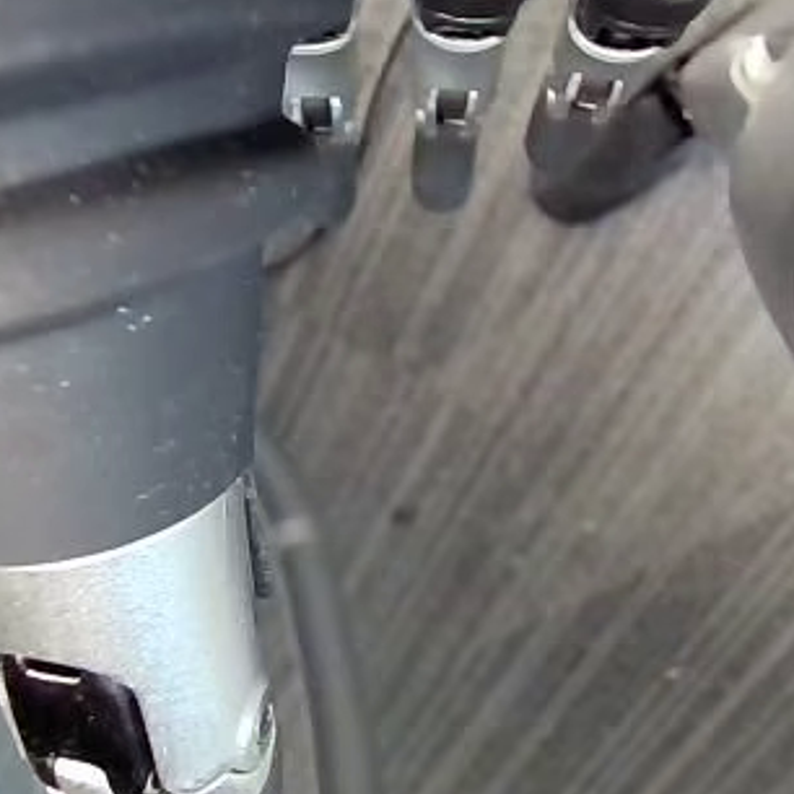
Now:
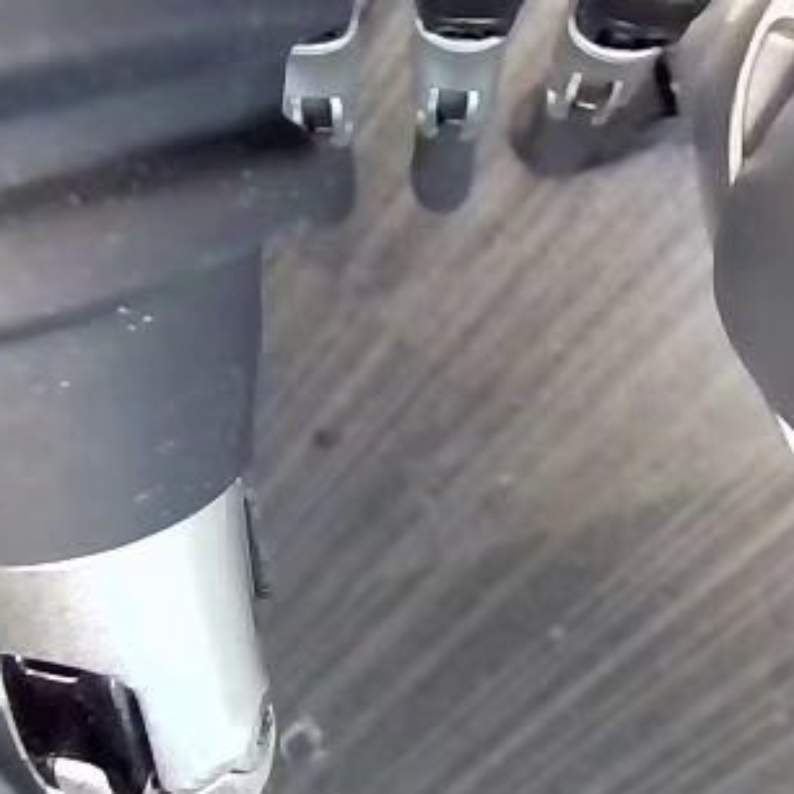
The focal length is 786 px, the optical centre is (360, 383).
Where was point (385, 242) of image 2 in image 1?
[429, 317]
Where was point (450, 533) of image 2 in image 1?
[546, 588]
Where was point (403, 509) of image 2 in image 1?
[495, 572]
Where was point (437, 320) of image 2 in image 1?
[492, 382]
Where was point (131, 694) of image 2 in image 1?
on the gripper
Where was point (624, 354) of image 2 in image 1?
[685, 382]
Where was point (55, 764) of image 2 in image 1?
on the gripper
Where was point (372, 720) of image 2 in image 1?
[504, 788]
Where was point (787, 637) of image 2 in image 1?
out of view
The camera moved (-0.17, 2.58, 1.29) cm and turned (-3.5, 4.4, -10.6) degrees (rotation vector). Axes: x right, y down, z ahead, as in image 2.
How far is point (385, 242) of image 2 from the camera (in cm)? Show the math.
In image 1: (429, 317)
Lens distortion: small
With the camera's turn undone = (429, 317) rotated by (3.5, -4.4, 10.6) degrees = (384, 277)
Disparity in y = 277 - 242 = 35 px
Pixels from centre = 277 - 383 = -106 px
Depth = (focal length × move down - pixels from centre × move ahead) / disparity = (786 × 2.58 - (-106) × 1.29) / 35 = (2027.88 - (-136.74)) / 35 = 2164.62 / 35 = 61.8 cm
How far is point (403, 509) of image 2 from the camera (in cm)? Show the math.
In image 1: (495, 572)
Lens distortion: small
With the camera's turn undone = (495, 572) rotated by (3.5, -4.4, 10.6) degrees = (401, 536)
Disparity in y = 536 - 509 = 27 px
Pixels from centre = 536 - 383 = 153 px
Depth = (focal length × move down - pixels from centre × move ahead) / disparity = (786 × 2.58 - 153 × 1.29) / 27 = (2027.88 - 197.37) / 27 = 1830.51 / 27 = 67.8 cm
